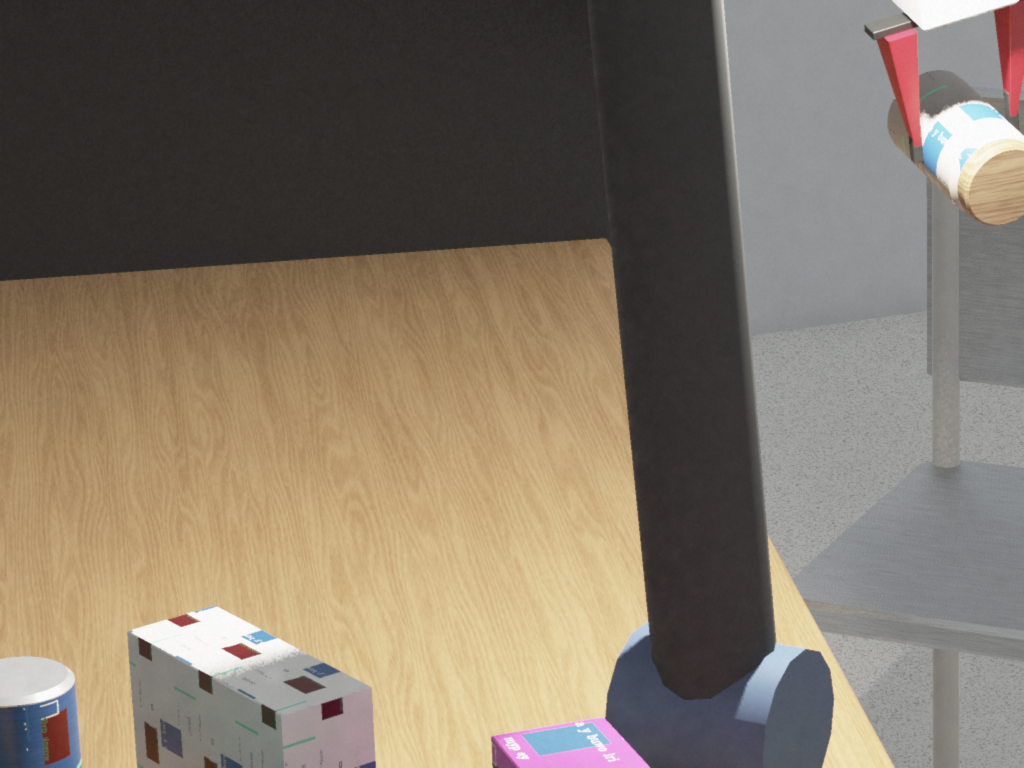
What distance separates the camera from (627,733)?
2.311 metres

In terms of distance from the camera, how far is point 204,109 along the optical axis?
3586mm

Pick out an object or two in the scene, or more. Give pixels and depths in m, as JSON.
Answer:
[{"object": "jar", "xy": [966, 148], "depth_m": 2.505}]

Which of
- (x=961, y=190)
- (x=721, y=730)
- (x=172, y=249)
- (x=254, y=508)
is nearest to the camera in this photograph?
(x=721, y=730)

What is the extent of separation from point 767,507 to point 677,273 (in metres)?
2.904

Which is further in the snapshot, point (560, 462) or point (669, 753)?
point (560, 462)

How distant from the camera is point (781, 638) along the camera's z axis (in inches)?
106.33

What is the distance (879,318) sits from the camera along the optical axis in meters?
5.817

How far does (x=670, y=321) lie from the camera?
218.0 centimetres

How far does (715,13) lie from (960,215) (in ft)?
5.458

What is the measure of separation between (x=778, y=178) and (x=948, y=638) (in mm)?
2316

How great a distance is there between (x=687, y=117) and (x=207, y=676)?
41.5cm

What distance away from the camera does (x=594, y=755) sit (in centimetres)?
204.4

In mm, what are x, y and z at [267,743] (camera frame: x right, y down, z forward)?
(-136, 199, 2105)

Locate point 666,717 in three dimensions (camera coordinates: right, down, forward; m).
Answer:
(0.094, 0.202, 2.296)

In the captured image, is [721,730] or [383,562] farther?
[383,562]

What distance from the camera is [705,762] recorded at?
2291 millimetres

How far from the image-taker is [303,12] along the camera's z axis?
356.9cm
